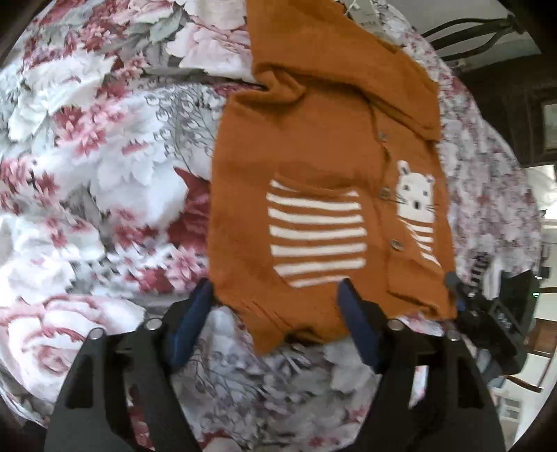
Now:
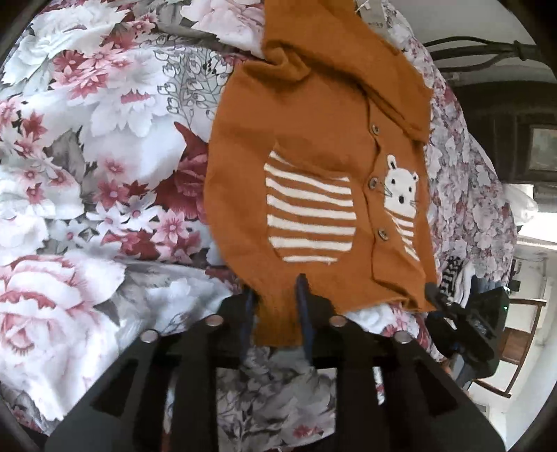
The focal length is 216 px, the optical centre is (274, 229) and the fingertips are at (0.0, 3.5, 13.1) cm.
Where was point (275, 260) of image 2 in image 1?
[283, 287]
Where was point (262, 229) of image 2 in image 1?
[268, 260]
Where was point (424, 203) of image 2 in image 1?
[443, 205]
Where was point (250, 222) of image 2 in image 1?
[255, 255]
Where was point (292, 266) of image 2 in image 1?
[302, 291]
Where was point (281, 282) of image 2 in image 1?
[291, 309]
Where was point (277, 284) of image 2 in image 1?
[287, 311]
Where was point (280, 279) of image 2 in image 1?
[290, 305]
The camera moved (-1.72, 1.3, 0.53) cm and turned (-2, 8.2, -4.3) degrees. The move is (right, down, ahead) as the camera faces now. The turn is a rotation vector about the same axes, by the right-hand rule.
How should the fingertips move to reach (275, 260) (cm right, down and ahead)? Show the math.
In image 1: (283, 287)
Lens distortion: small
Corrected for the turn = (283, 287) rotated by (2, -8.2, 4.3) degrees = (248, 279)
Disparity in x = 248 - 275 = -27 px
Pixels from centre = 248 - 274 = -26 px
Depth = (focal length * move right - pixels from centre * move ahead) / disparity = (216 * (-1.72) - (-26) * 0.53) / (-27) = (-371.52 - (-13.78)) / (-27) = -357.74 / (-27) = 13.2 cm
Right of the camera = (x - centre x) * depth / focal length = (275 - 274) * 13.2 / 216 = 0.1 cm
Down from the camera = (y - centre y) * depth / focal length = (260 - 229) * 13.2 / 216 = 1.9 cm
From the fingertips = (right, down, depth) - fingertips = (0.1, 1.9, 13.2) - (0.0, 3.5, 13.1) = (0.1, -1.6, 0.1) cm
Would closing now pinch that exact spot? maybe
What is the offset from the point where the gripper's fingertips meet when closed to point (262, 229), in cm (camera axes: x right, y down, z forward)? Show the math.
In image 1: (268, 260)
Lens distortion: small
Corrected for the turn = (268, 260) rotated by (2, -8.2, 4.3) degrees = (235, 251)
Disparity in x = 235 - 262 = -27 px
Pixels from centre = 235 - 274 = -39 px
Depth = (focal length * move right - pixels from centre * move ahead) / disparity = (216 * (-1.72) - (-39) * 0.53) / (-27) = (-371.52 - (-20.67)) / (-27) = -350.85 / (-27) = 13.0 cm
Right of the camera = (x - centre x) * depth / focal length = (262 - 274) * 13.0 / 216 = -0.7 cm
Down from the camera = (y - centre y) * depth / focal length = (229 - 229) * 13.0 / 216 = 0.0 cm
From the fingertips = (right, down, depth) - fingertips = (-0.7, 0.0, 13.0) - (0.0, 3.5, 13.1) = (-0.7, -3.5, -0.1) cm
Would closing now pinch that exact spot? no
